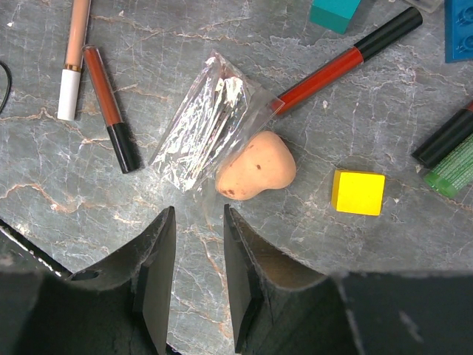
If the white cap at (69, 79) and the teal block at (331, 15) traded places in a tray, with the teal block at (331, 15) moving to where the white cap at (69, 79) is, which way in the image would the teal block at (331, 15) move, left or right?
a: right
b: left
b
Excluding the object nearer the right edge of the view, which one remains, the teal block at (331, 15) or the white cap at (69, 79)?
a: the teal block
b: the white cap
b
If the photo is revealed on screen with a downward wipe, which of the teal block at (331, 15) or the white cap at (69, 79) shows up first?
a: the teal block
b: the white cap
a
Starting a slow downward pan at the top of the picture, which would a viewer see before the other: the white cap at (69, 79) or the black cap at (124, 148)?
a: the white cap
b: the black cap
a
